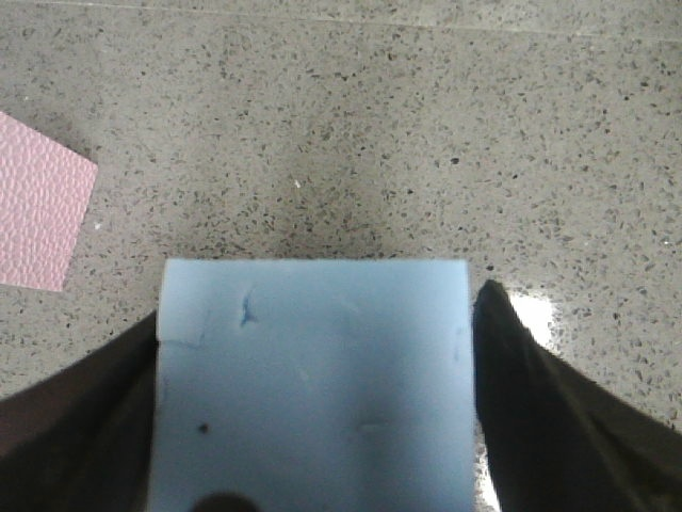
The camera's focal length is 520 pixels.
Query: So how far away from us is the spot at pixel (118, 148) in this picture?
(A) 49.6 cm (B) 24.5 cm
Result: B
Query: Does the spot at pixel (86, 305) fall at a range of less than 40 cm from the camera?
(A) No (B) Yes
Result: B
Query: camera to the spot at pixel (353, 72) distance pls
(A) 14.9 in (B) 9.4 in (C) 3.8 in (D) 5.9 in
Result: B
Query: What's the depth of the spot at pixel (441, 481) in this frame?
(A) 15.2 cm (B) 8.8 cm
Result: B
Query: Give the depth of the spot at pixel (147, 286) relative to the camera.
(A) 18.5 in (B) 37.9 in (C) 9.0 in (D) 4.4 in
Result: C
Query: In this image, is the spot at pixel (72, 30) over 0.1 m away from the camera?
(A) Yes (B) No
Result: A
